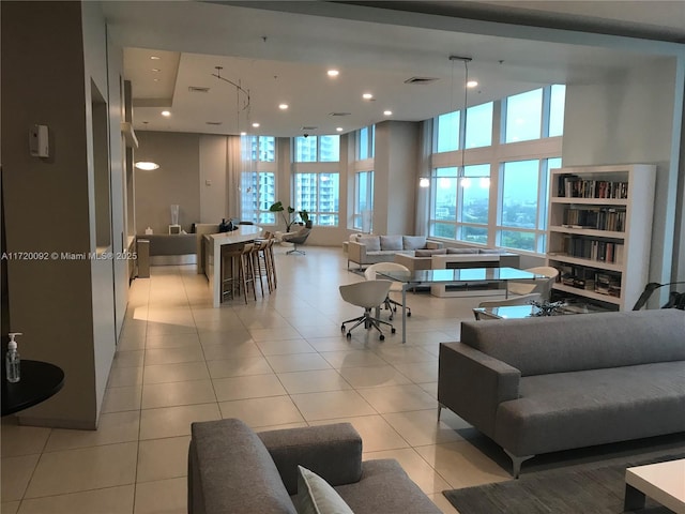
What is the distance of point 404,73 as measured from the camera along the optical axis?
7613mm

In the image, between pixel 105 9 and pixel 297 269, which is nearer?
pixel 105 9

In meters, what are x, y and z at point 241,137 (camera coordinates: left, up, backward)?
(2.82, 3.32, -15.17)

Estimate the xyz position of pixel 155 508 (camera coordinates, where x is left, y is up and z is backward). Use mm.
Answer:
(971, -1305, -2834)

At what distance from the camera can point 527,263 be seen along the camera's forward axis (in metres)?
9.79

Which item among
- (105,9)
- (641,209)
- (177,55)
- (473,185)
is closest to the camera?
(105,9)

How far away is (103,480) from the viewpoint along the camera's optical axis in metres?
3.12

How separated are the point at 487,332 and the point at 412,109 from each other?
8.61 m

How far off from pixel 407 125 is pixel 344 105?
2973 mm

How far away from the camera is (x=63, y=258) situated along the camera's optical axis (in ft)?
12.2

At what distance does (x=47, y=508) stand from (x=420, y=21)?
15.2 feet

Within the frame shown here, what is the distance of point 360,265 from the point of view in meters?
11.7

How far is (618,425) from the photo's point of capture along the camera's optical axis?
329 cm

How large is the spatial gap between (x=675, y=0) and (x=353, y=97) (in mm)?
6092

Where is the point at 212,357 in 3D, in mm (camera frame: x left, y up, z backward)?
(1312, -1010, -5500)

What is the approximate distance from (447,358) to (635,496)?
4.47 feet

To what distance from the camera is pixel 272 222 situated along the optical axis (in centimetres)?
1816

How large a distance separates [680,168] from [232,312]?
5.76m

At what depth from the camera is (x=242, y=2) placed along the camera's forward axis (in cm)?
450

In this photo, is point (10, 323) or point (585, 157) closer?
point (10, 323)

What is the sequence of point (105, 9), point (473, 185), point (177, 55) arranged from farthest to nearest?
point (473, 185) > point (177, 55) > point (105, 9)

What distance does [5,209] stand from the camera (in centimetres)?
362

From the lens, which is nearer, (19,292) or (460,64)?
(19,292)
